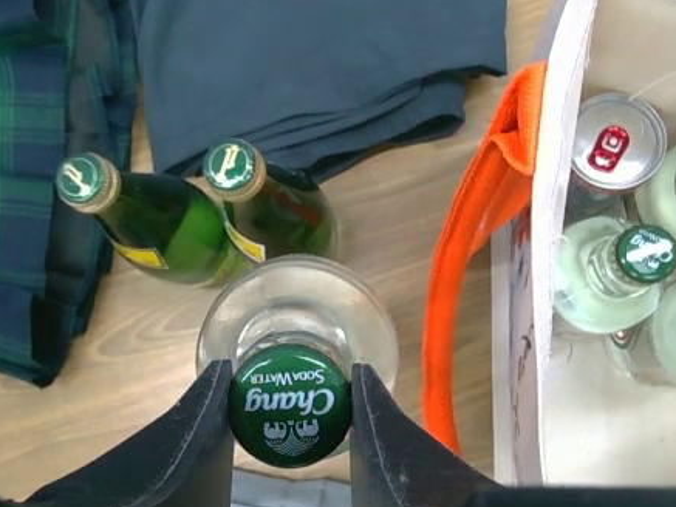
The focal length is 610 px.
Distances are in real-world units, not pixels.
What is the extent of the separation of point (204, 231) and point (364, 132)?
14.1 centimetres

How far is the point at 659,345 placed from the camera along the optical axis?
1.067 ft

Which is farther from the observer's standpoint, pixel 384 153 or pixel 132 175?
pixel 384 153

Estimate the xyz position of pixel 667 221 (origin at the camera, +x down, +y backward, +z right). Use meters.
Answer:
(-0.017, -0.331, 0.177)

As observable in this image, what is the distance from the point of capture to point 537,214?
20.2 cm

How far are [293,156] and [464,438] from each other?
0.237 meters

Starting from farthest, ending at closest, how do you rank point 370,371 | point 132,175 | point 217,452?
1. point 132,175
2. point 370,371
3. point 217,452

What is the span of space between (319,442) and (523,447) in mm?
150

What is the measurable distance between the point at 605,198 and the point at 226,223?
0.690 ft

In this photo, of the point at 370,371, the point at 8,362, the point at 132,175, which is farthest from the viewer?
the point at 8,362

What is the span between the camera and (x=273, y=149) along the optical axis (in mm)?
444

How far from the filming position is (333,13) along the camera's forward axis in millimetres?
467

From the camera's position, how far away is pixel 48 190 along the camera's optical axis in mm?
440

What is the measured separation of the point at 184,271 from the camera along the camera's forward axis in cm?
39.4

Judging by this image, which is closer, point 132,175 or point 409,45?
point 132,175

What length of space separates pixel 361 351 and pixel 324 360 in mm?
40

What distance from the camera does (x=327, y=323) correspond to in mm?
157

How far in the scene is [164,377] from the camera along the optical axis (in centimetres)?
45.9

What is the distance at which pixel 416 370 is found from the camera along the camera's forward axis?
0.440 m

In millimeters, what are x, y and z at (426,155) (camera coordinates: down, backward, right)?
(-74, -469, 67)

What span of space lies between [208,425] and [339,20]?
1.373ft

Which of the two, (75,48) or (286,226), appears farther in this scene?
(75,48)

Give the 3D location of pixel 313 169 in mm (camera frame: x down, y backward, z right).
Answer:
(-63, -466, -19)
